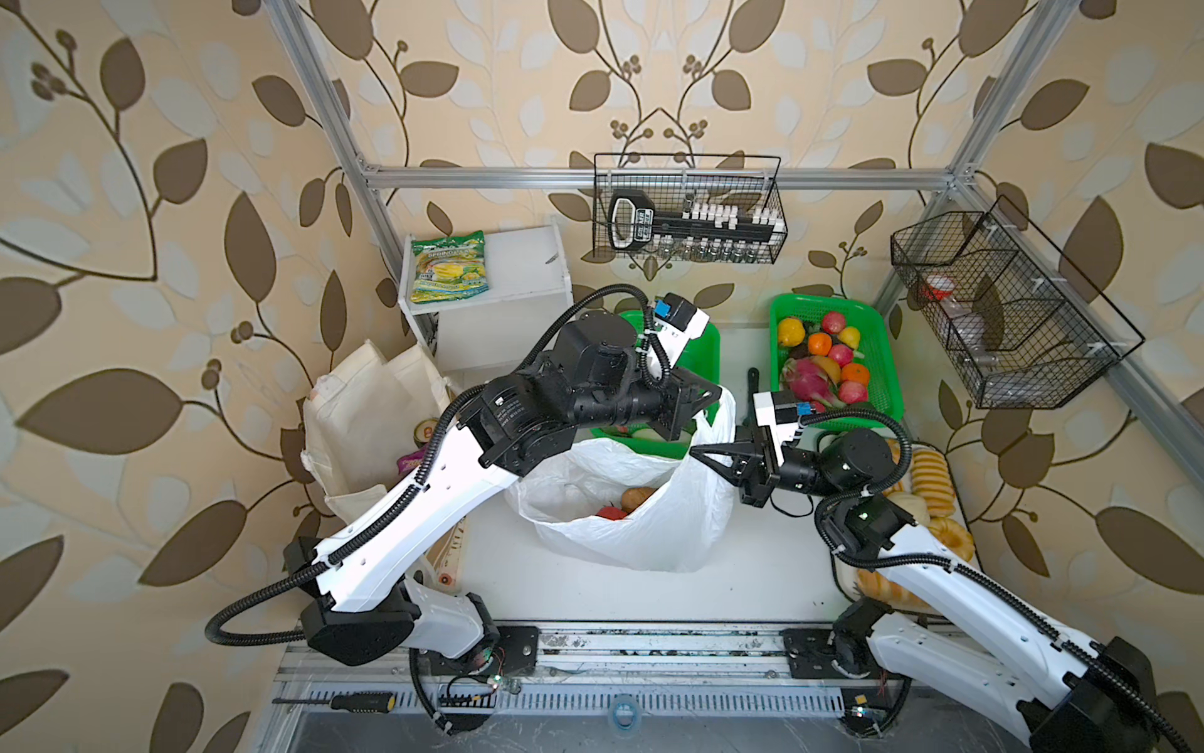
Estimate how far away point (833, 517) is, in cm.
55.9
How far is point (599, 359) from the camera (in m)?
0.409
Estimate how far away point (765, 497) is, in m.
0.567
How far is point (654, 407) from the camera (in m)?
0.484
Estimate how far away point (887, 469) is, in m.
0.512
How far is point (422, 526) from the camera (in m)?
0.393
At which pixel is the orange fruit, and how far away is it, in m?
(819, 343), 1.106 m
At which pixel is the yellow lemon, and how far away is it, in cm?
(791, 331), 109.6 cm
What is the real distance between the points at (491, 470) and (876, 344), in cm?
100.2
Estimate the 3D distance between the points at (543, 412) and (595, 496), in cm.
52.7
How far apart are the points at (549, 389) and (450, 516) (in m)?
0.143
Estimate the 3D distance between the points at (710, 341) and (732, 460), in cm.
51.3
